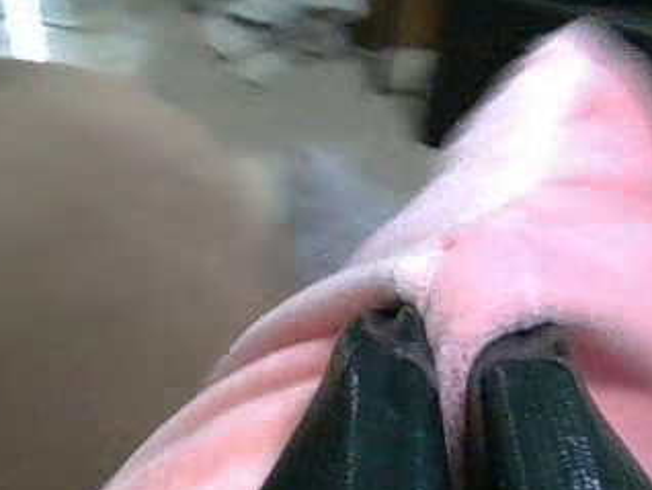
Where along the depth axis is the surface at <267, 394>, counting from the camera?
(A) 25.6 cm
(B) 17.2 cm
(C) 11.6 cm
C
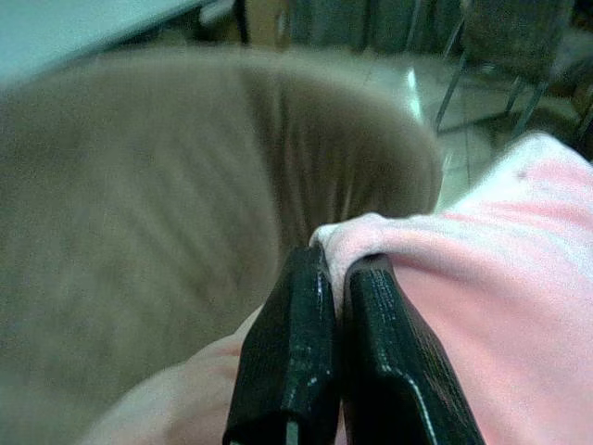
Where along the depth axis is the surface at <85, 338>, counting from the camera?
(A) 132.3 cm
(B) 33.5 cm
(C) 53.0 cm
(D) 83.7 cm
B
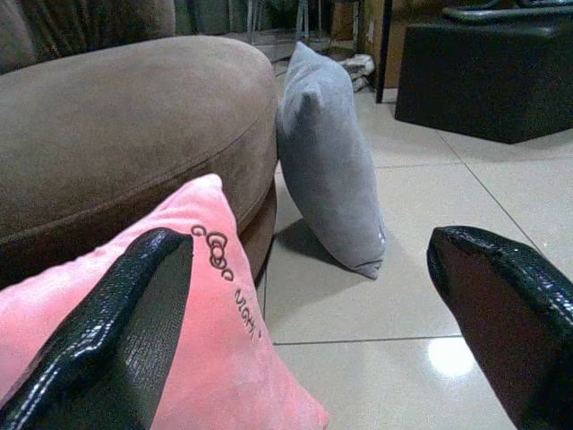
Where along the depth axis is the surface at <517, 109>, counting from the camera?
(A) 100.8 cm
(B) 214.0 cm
A
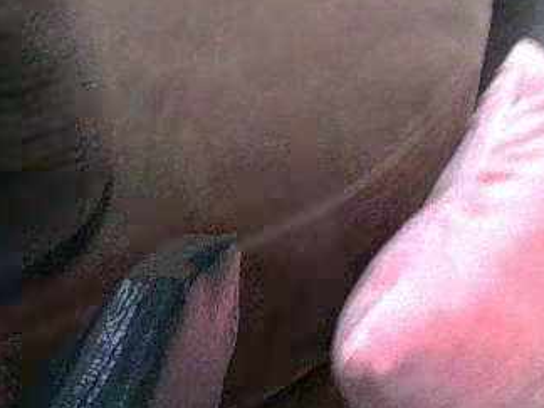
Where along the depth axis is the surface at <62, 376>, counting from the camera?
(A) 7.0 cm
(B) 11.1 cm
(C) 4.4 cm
A
